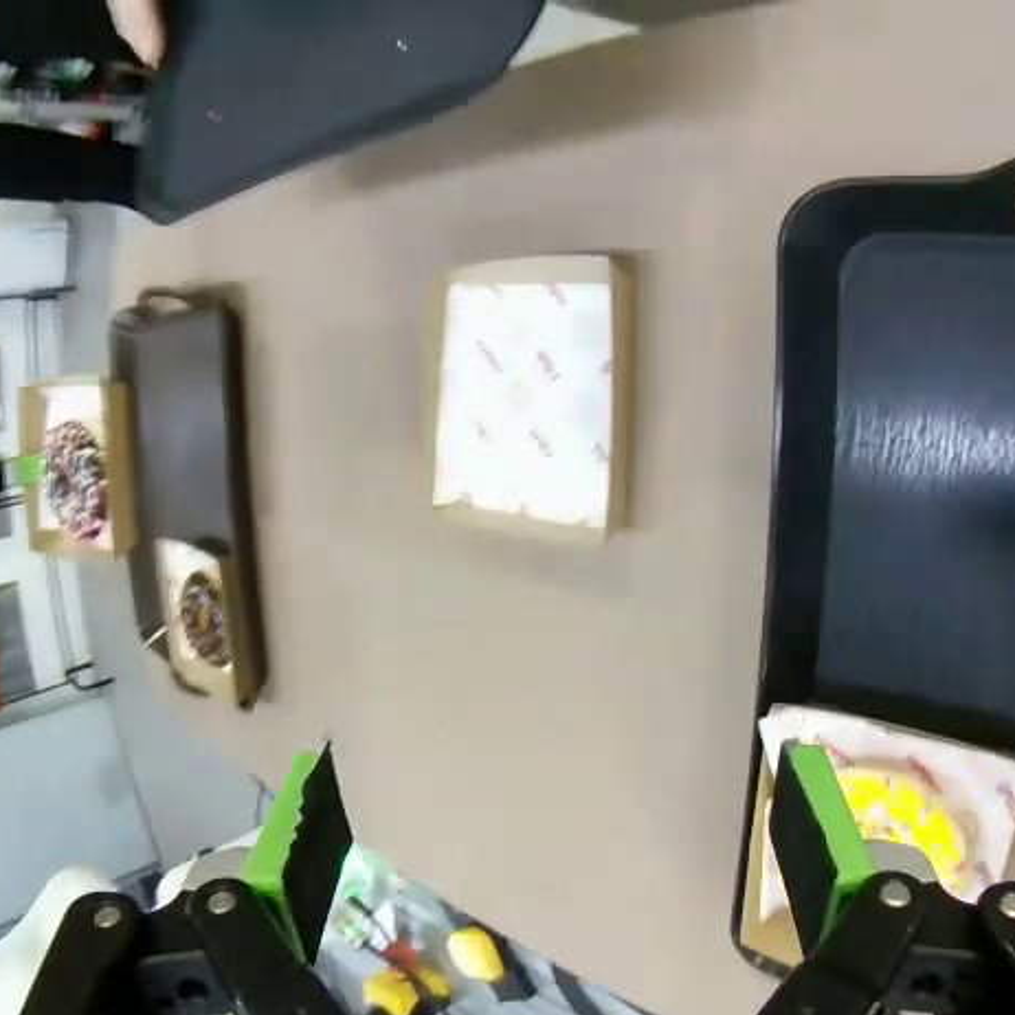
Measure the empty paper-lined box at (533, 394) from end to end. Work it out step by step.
Physical size ≈ 15.0 cm
Opposite edges: (533, 258), (533, 528)
Size in pixels = 528 − 258 = 270 px
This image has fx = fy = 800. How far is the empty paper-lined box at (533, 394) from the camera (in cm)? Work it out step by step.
Depth = focal length × physical size ÷ size in pixels = 800 × 15.0 ÷ 270 = 44.4 cm
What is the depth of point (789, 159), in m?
0.316
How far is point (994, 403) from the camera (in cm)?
28.2
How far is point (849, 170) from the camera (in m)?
0.301
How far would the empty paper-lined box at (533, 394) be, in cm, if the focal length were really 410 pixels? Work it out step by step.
Depth = focal length × physical size ÷ size in pixels = 410 × 15.0 ÷ 270 = 22.8 cm
